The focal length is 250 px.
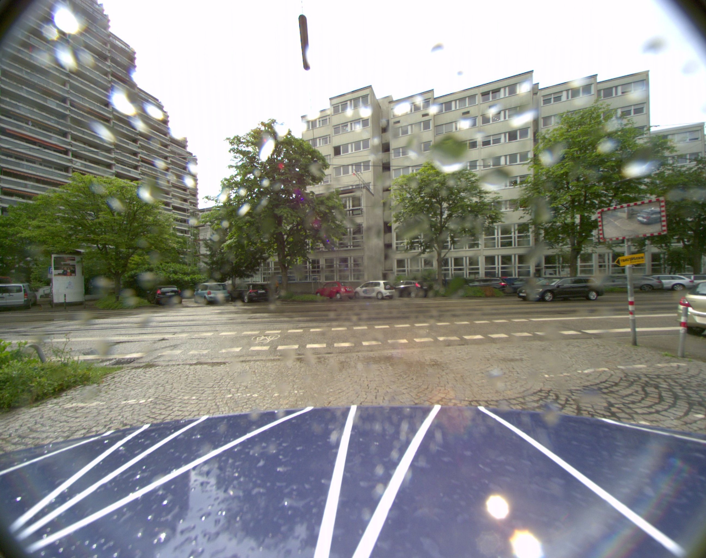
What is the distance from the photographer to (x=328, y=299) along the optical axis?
20986mm

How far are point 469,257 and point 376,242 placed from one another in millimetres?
12375

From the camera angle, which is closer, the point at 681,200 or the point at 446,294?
the point at 446,294

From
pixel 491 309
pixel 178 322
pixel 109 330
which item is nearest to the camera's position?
pixel 109 330

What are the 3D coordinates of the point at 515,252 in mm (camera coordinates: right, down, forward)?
(19573, -3481, 30084)

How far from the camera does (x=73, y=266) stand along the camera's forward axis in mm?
18698

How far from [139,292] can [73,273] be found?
5244 mm

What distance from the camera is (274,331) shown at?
8.50 m

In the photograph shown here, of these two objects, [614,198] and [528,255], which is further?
[528,255]

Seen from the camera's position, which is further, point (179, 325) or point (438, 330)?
point (179, 325)

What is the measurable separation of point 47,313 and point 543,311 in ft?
96.4

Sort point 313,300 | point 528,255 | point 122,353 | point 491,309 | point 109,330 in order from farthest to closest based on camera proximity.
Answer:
point 528,255 > point 313,300 > point 491,309 > point 109,330 > point 122,353

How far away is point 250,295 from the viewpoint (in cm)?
1808

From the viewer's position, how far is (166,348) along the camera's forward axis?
22.6 ft

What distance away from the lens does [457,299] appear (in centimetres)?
1883

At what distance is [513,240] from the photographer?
30373 mm

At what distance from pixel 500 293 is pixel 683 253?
28022 millimetres

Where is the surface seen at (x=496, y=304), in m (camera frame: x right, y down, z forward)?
(8.48, 1.33, 14.76)

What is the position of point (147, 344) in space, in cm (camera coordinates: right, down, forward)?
(-621, 187, 743)

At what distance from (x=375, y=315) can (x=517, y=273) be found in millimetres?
26759

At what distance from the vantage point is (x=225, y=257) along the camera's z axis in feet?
74.2

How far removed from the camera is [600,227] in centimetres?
553

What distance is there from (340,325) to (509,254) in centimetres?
2923
